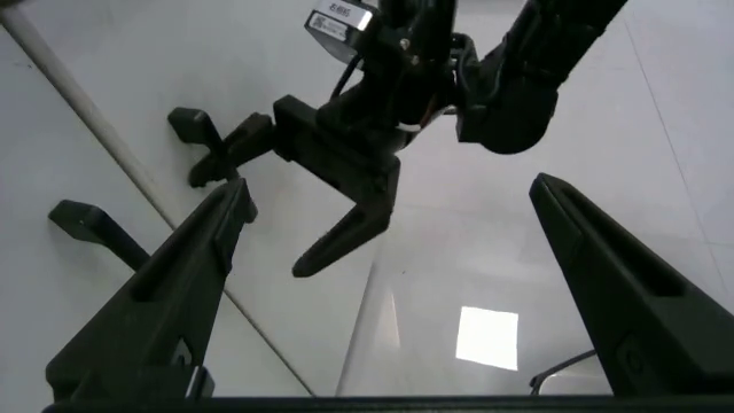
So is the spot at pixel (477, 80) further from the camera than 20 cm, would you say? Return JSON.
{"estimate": true}
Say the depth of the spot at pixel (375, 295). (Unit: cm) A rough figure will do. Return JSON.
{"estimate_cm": 85}
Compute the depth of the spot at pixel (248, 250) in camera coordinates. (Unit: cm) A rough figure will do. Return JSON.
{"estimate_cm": 36}
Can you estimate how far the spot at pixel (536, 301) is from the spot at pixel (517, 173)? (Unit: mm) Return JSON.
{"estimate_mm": 414}
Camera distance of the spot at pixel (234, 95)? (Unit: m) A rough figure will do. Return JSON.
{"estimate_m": 0.32}
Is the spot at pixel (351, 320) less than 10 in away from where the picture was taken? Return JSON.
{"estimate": false}
